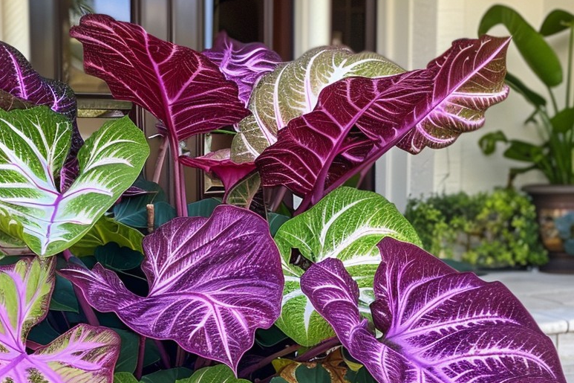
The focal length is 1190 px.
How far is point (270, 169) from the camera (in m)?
2.26
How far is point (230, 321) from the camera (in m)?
1.88
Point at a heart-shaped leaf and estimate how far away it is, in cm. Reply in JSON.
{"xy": [197, 284], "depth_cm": 196.9}
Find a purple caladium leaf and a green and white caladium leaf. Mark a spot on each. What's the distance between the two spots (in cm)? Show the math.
Purple caladium leaf: pixel (386, 118), depth ≈ 219.6 cm
Green and white caladium leaf: pixel (1, 367), depth ≈ 190.7 cm
Offset across the image ≈ 78.7 cm
Depth offset = 219.6 - 190.7 = 28.9 cm
Distance = sqrt(offset across the image^2 + depth offset^2) = sqrt(78.7^2 + 28.9^2) = 83.8 cm
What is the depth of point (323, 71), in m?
2.39
